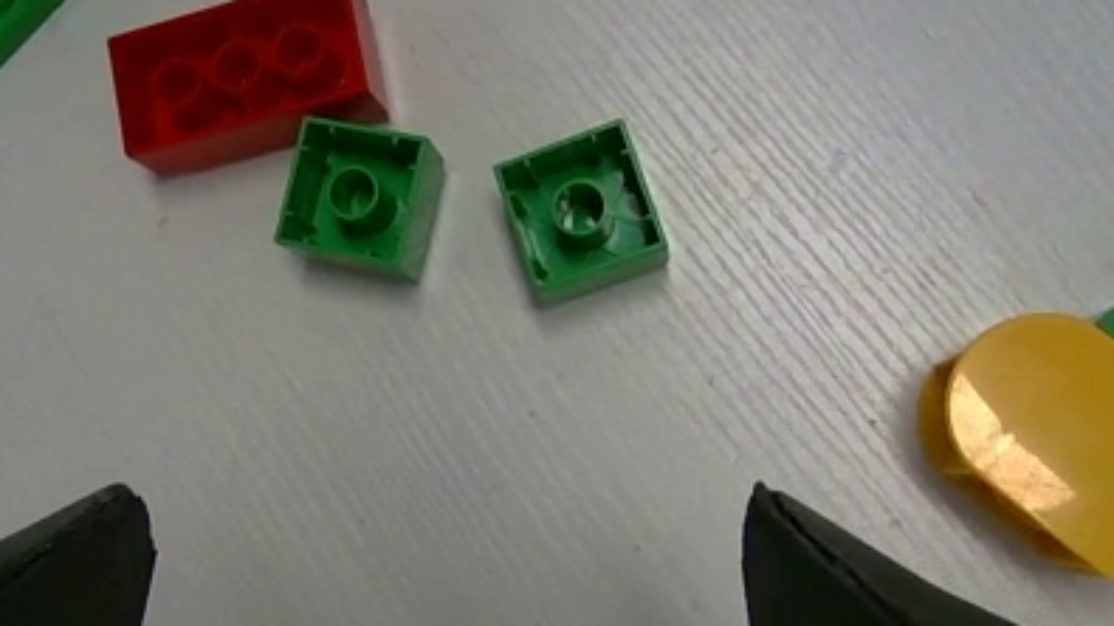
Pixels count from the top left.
- The red lego located at <218, 86>: how long? Report lengths in mm.
- 66 millimeters
- width of the red lego located at <218, 86>? Report lengths in mm.
- 36 millimeters
- At what distance from the camera does the green lego located at <588, 232> appear? Report lengths in mm.
- 250 millimeters
- I'd like the distance from the camera to the red lego located at <218, 86>. Report lengths in mm.
- 270 millimeters
- Quick check: the green lego located at <588, 232> wider than 60 millimeters? Reply YES or NO.
- NO
